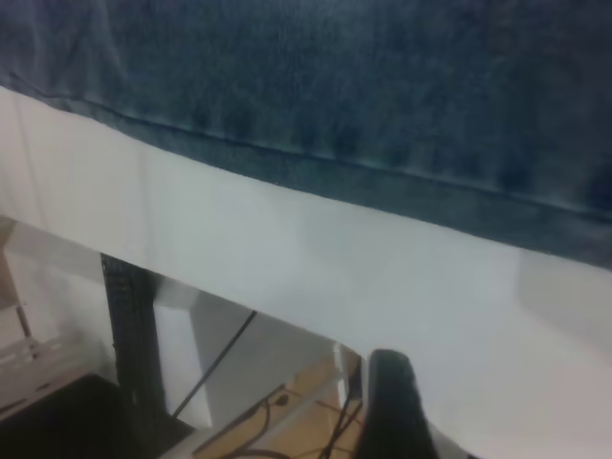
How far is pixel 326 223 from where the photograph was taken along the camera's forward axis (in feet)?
0.69

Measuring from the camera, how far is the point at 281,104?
20.5 cm

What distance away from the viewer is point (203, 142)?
0.24 metres

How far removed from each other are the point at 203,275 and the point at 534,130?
0.17 m

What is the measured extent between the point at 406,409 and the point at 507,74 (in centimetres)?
9.6

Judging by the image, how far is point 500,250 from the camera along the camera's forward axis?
0.559ft

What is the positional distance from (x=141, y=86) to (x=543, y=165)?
17.2 cm

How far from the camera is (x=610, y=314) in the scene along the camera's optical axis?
0.16 m

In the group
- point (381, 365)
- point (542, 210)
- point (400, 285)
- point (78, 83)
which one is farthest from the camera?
point (78, 83)

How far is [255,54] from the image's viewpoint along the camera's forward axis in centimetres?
20.6

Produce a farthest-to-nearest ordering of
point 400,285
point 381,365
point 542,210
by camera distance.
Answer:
point 400,285 > point 542,210 > point 381,365

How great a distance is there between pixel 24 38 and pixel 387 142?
0.709ft

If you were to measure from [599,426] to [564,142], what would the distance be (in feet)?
0.27

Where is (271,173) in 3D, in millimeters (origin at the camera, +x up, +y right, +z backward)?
(23, -11, -217)

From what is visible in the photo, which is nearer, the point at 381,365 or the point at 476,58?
the point at 381,365

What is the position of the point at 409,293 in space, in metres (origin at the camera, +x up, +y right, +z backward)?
(-0.020, 0.037, -0.197)

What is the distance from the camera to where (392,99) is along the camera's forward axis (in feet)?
0.58

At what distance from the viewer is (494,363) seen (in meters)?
0.18

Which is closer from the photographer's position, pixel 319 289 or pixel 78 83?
pixel 319 289

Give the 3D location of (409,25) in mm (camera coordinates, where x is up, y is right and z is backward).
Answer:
(59, 31, -165)

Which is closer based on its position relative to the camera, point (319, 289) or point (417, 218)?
point (417, 218)

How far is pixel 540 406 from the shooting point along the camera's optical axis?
178mm

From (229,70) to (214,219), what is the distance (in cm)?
6.7
